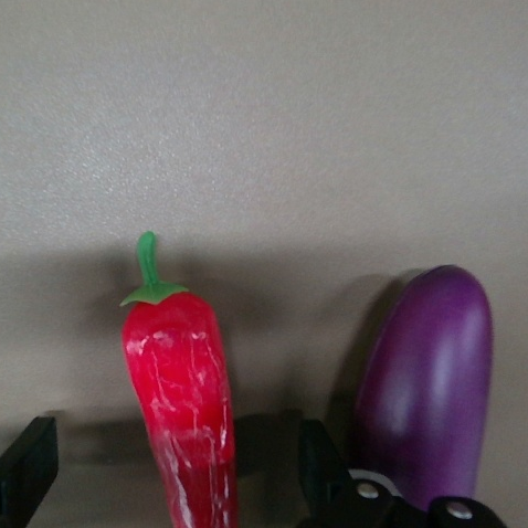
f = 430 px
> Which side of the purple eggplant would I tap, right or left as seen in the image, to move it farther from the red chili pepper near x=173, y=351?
left
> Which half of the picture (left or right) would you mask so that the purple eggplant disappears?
right
